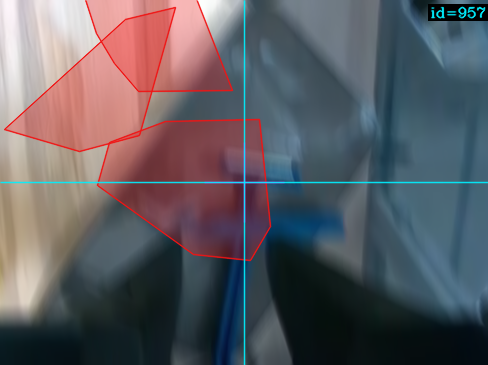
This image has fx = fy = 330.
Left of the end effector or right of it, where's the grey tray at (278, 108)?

Right

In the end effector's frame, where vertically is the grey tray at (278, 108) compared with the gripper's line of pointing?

Up 3.2 cm

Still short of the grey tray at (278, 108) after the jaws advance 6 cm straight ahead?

Yes

